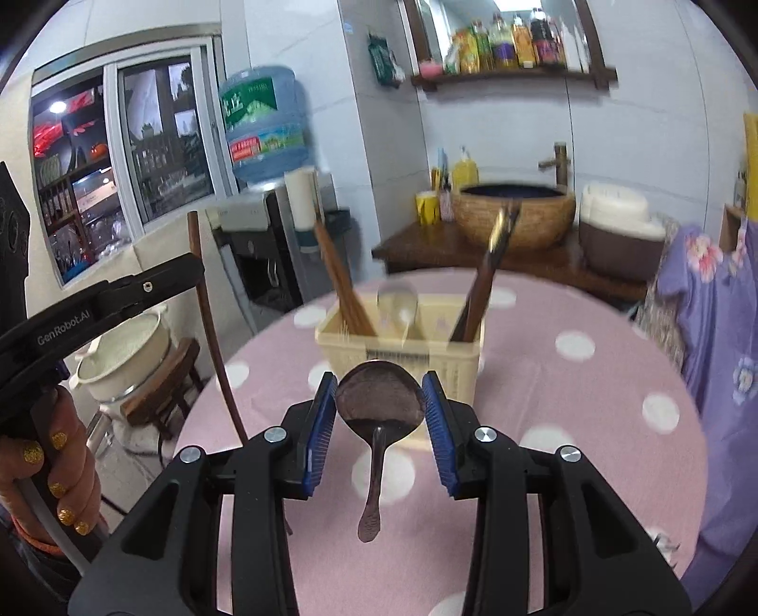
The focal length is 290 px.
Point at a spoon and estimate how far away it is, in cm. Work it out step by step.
Pixel: (398, 298)
Opposite edges: (379, 313), (418, 309)
Span in the image = sqrt((418 - 379)^2 + (313 - 309)^2) = 39 px
Actual span: about 3.8 cm
Distance = focal length * actual span / span in the image = 290 * 3.8 / 39 = 28.3 cm
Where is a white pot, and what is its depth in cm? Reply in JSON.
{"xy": [138, 358], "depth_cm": 44.5}
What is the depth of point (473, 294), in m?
0.223
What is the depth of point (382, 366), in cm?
12.0
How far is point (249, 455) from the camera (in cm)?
6.7
